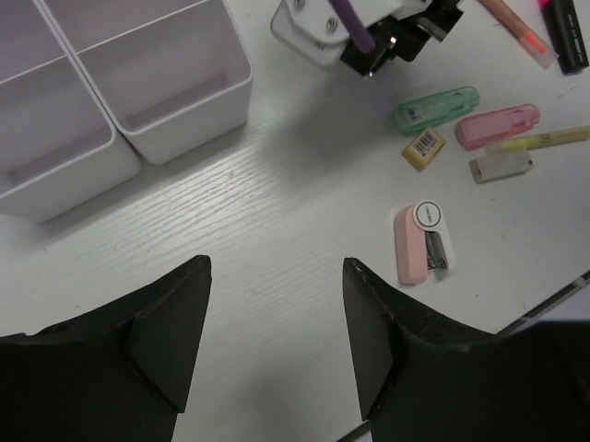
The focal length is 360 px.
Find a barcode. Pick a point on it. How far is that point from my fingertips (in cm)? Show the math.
Where the fingertips would meet: at (274, 265), depth ~ 14.9 cm
Barcode: at (423, 150), depth ~ 31.1 cm
Ahead = object depth - fingertip depth = 31.1 - 14.9 = 16.2 cm
Right of the fingertips ~ 12.2 cm
Down from the fingertips ~ -8.1 cm
Total distance = sqrt(ahead**2 + right**2 + down**2) = sqrt(16.2**2 + 12.2**2 + (-8.1)**2) = 21.8 cm
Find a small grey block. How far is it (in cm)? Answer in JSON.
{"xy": [500, 166], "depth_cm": 32.2}
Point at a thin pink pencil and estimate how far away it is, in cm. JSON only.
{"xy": [515, 24], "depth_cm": 35.0}
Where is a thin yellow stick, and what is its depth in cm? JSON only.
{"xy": [544, 138], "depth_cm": 33.4}
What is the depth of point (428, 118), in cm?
31.5
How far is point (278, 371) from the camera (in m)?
0.283
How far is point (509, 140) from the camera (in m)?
0.331
